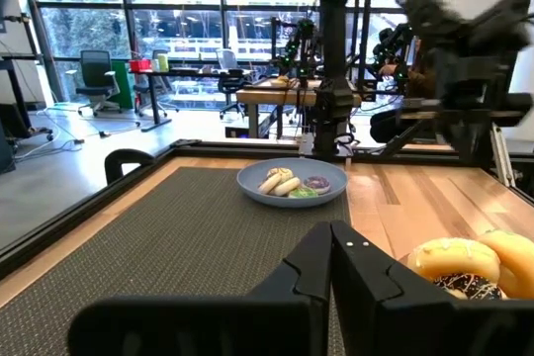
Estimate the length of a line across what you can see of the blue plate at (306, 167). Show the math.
Real size ≈ 19.6 cm
Edge pixels: (237, 182), (346, 182)
Size in the image = 346 - 237 = 109 px
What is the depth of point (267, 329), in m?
0.035
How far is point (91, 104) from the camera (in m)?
4.648
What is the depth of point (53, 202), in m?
2.498
